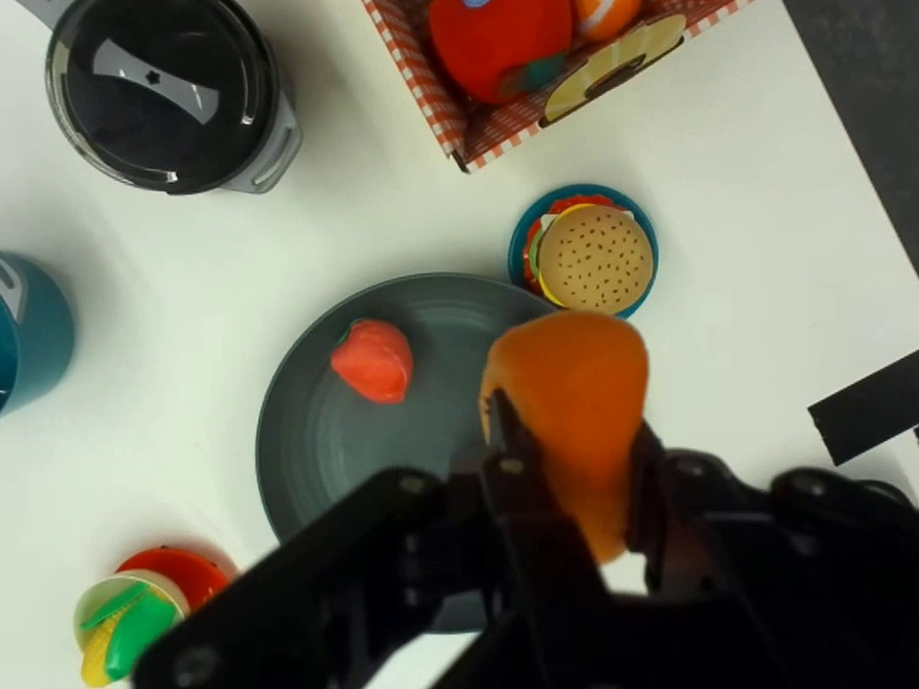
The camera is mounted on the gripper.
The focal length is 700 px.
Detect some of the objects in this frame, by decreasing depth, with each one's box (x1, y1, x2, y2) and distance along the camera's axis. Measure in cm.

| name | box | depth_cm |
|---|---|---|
| red bowl | [116, 546, 230, 612] | 50.6 |
| dark gray plate | [257, 274, 553, 542] | 48.9 |
| teal plate | [507, 184, 661, 318] | 47.5 |
| red toy tomato | [330, 320, 414, 404] | 43.9 |
| toy hamburger | [536, 205, 656, 315] | 41.9 |
| red checkered box | [363, 0, 752, 171] | 41.5 |
| red toy tomato | [428, 0, 573, 103] | 38.7 |
| black lidded pot | [20, 0, 302, 194] | 36.6 |

